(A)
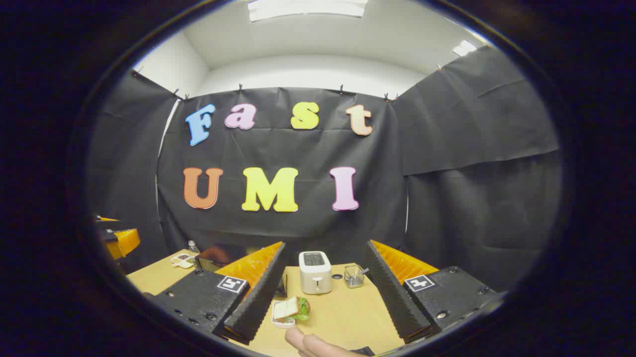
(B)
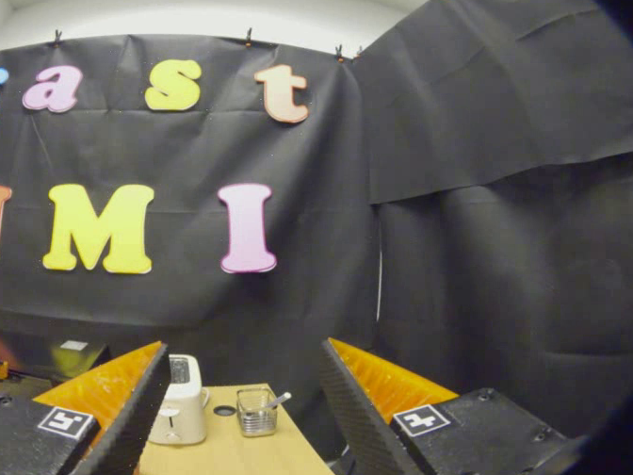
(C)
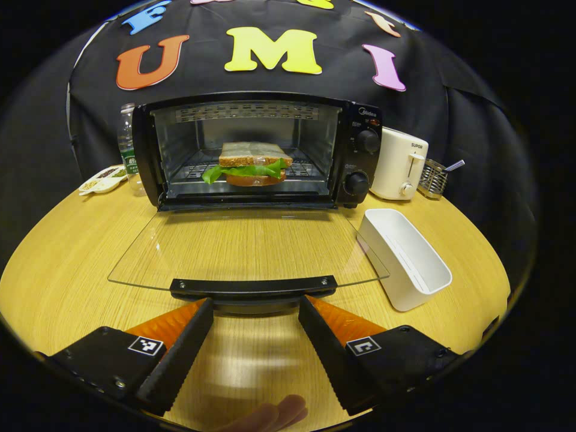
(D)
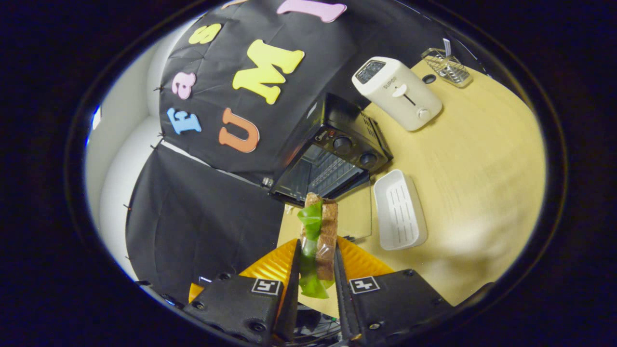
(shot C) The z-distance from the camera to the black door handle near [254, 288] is 0.13 m.
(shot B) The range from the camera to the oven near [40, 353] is 0.36 m.
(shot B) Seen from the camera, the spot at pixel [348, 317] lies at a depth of 1.00 m.
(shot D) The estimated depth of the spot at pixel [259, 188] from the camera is 1.09 m.
